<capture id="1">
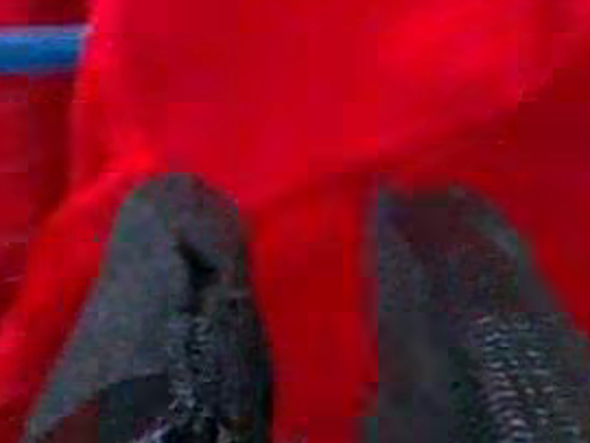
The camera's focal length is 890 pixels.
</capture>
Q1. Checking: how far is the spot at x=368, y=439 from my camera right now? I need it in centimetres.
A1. about 9 cm

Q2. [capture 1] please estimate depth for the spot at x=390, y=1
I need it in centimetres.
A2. about 12 cm

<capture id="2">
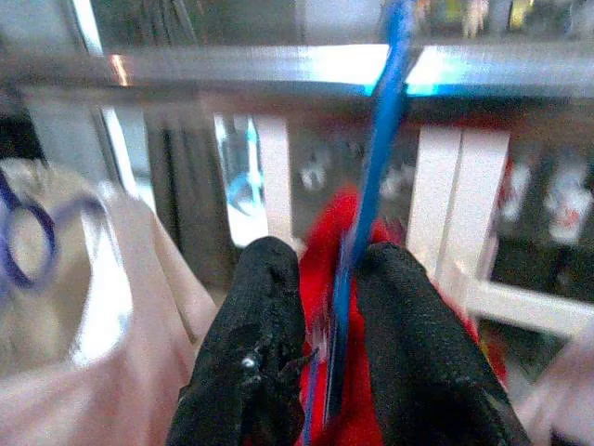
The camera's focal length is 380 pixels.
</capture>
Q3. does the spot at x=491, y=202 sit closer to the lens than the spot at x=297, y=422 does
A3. no

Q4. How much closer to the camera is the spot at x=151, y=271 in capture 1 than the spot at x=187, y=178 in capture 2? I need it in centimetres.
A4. 104 cm

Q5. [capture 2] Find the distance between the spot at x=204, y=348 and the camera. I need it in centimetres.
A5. about 7 cm

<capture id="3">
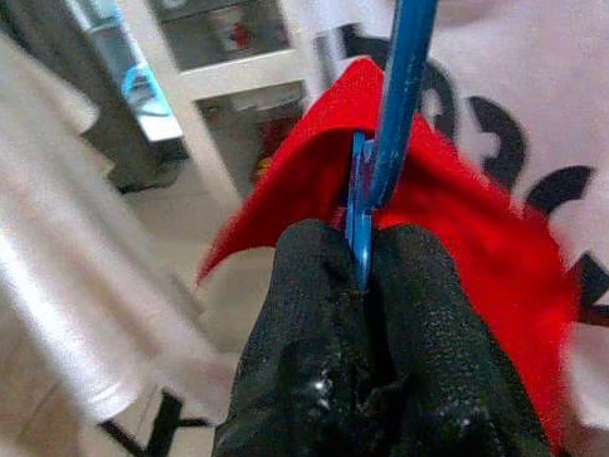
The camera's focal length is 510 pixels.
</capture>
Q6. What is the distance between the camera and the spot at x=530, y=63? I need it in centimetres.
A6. about 32 cm

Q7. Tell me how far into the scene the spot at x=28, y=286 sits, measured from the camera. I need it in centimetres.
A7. about 33 cm

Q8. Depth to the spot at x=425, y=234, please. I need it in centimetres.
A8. about 8 cm

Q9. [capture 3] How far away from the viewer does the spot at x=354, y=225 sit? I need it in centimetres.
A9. about 9 cm

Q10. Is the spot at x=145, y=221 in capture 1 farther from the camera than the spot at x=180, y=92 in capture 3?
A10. no

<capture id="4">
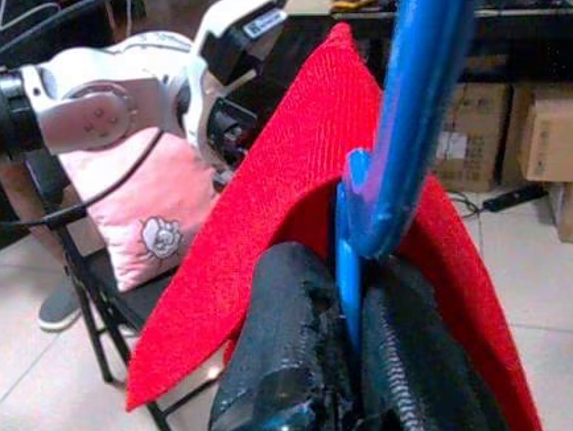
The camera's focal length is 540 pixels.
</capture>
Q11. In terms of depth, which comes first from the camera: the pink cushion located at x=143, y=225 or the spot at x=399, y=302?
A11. the spot at x=399, y=302

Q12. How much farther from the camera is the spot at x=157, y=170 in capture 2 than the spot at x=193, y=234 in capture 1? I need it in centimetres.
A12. 106 cm

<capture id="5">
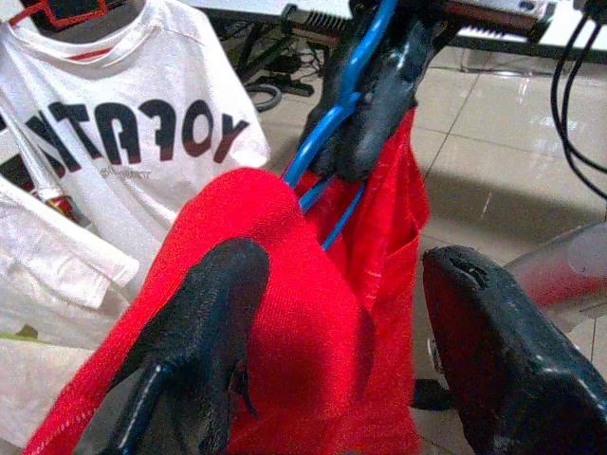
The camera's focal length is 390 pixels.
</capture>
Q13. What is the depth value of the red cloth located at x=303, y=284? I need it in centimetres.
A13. about 12 cm

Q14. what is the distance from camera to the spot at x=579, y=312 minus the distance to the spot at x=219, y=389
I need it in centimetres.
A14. about 35 cm

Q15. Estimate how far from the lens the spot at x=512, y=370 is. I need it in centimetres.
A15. about 6 cm

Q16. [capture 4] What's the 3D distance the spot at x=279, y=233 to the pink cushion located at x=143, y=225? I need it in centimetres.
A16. about 90 cm

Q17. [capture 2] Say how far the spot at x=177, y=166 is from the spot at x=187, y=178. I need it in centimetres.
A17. about 4 cm

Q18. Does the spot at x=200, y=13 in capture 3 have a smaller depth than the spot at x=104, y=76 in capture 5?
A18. no

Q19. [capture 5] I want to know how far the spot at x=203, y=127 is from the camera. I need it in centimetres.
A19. about 70 cm

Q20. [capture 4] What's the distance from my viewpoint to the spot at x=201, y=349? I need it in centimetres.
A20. about 12 cm

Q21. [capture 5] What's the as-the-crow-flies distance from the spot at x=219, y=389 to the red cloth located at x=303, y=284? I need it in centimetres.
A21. about 5 cm

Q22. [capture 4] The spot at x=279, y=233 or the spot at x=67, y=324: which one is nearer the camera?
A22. the spot at x=279, y=233

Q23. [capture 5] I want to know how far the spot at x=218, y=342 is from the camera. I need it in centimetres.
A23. about 7 cm

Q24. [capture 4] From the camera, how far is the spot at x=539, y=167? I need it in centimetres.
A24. about 136 cm

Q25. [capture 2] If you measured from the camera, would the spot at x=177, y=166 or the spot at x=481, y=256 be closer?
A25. the spot at x=481, y=256

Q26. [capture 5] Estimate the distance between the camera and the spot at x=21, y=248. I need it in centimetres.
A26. about 44 cm

